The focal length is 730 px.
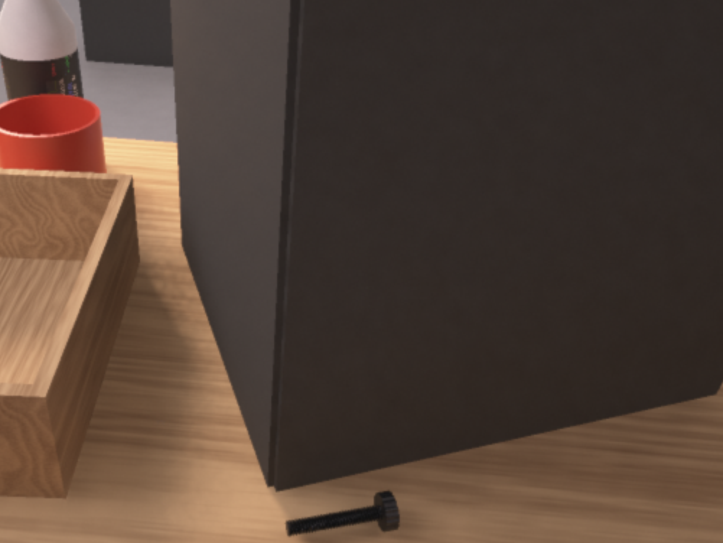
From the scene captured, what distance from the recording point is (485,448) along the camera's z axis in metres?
0.421

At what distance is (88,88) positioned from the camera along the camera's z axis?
2.623 m

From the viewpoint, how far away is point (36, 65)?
1.881ft

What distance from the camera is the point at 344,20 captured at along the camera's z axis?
0.815 ft

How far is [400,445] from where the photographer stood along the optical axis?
39.3 centimetres

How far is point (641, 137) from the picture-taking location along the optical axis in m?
0.332

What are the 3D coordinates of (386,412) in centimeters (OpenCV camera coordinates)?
(1.2, 7.1, 37.3)

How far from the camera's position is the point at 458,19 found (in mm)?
265

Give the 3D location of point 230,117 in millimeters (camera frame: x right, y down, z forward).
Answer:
(-63, -73, 345)

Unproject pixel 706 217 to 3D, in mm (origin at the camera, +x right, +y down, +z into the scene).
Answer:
(167, -26, 379)

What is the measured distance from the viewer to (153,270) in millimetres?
527

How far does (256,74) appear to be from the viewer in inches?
11.50
